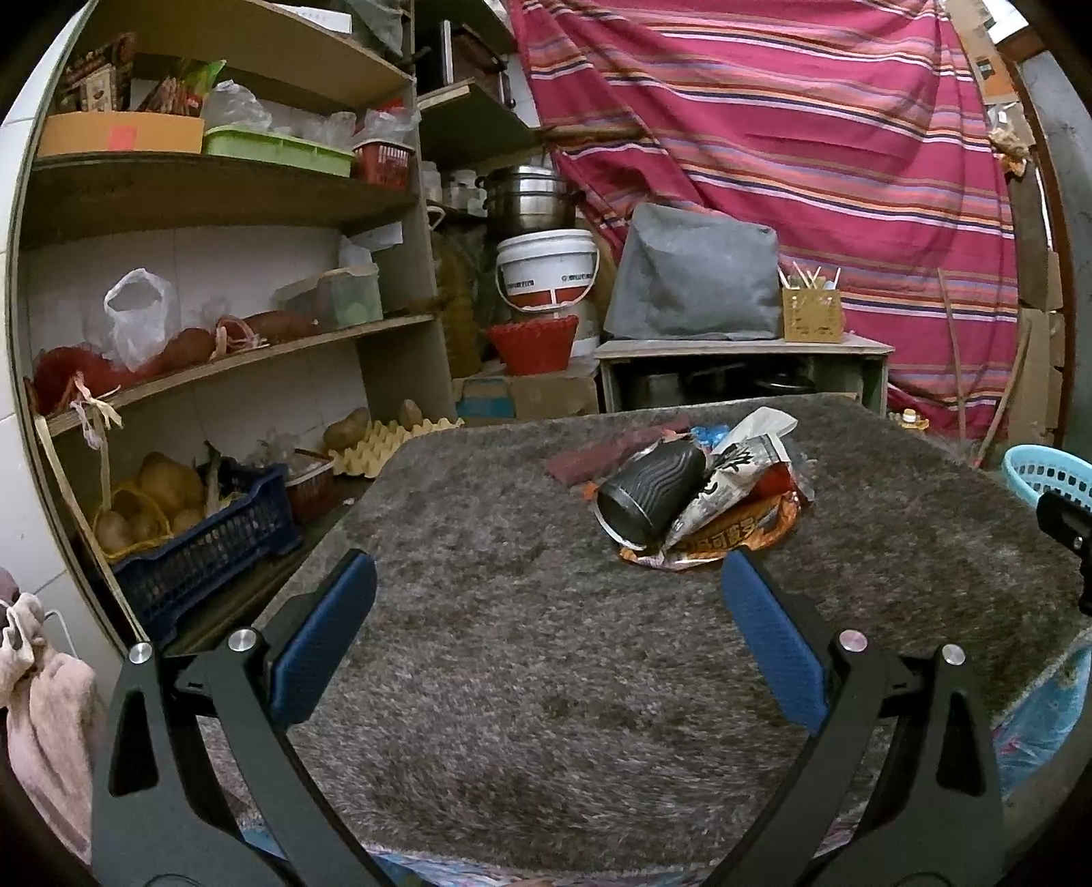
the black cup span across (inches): 2
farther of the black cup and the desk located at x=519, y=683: black cup
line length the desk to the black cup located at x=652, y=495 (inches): 6
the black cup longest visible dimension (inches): 4
